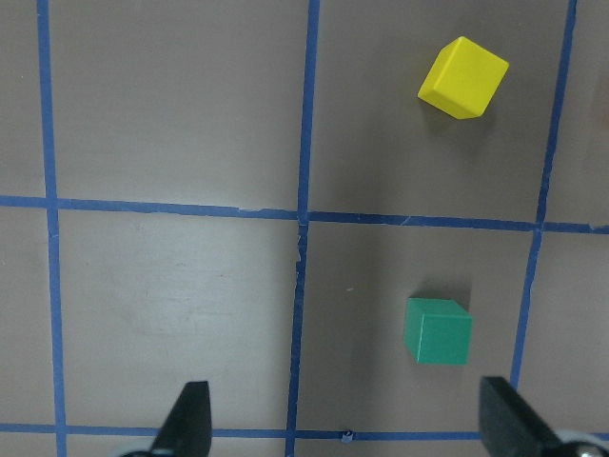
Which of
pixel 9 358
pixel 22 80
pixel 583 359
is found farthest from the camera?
pixel 583 359

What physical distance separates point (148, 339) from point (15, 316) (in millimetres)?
132

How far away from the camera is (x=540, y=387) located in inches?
19.07

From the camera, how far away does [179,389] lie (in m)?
0.461

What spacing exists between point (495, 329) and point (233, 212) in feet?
0.987

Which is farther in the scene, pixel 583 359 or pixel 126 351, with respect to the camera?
pixel 583 359

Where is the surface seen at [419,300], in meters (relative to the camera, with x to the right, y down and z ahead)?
(0.114, 0.072, 0.451)

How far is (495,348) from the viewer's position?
1.553 feet

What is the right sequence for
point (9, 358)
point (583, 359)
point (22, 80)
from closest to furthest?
point (22, 80), point (9, 358), point (583, 359)

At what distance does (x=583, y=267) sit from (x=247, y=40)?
40.9cm

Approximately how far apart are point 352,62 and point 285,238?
0.179m

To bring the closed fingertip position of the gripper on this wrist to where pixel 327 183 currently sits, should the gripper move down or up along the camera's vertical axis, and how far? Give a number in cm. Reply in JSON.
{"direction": "up", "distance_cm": 10.3}

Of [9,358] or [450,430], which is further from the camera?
[450,430]

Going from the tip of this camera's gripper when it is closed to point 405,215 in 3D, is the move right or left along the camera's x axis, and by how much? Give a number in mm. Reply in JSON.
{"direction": "right", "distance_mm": 86}

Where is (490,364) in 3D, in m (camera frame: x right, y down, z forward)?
(0.198, 0.144, 0.476)

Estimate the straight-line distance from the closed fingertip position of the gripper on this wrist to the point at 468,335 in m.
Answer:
0.292

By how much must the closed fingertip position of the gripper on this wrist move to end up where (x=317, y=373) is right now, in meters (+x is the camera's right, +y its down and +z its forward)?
(-0.002, 0.094, 0.306)

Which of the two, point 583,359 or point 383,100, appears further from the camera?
point 583,359

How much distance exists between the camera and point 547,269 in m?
0.461

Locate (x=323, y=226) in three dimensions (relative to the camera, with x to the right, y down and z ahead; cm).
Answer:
(1.6, -0.4, 43.9)

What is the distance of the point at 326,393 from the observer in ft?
1.546

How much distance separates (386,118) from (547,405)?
1.191 ft

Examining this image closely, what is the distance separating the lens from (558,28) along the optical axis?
418 mm

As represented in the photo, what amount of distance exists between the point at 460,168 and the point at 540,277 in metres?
0.147

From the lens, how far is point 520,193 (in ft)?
1.457

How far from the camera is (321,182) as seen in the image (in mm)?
431

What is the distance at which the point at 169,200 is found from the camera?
42.6 cm
